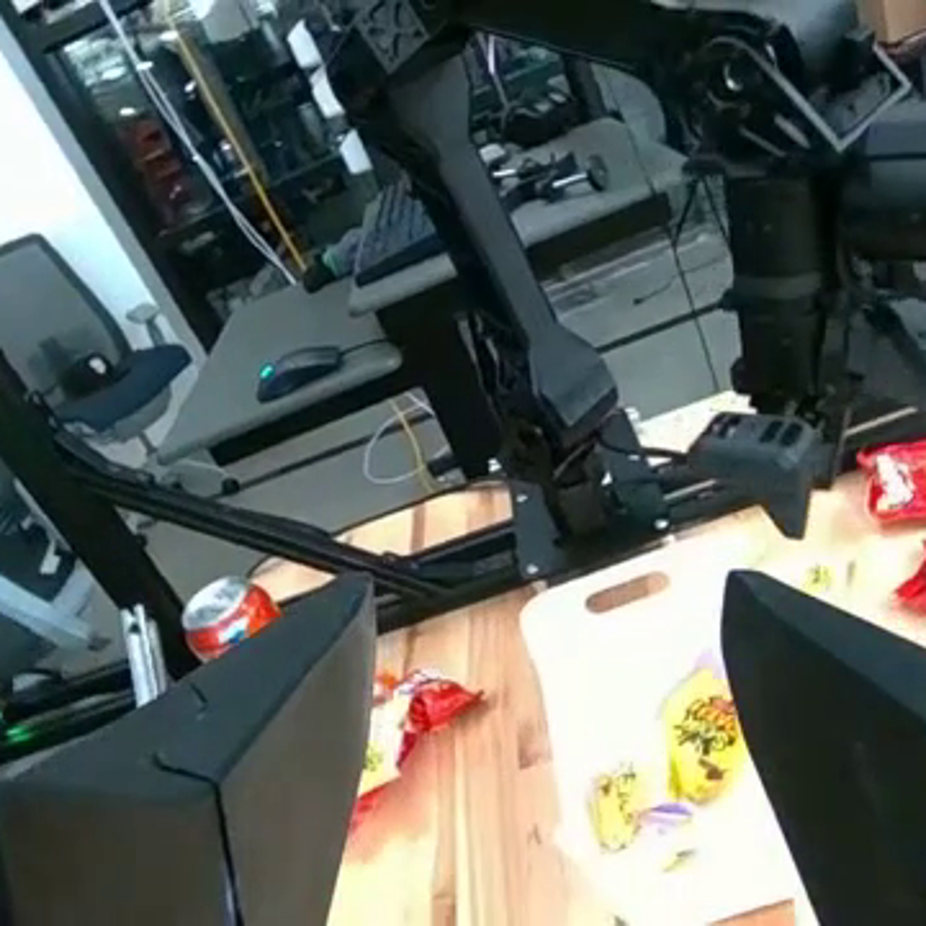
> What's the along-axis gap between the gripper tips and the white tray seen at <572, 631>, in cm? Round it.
37 centimetres.
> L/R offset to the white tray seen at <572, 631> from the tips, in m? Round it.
0.05 metres right.
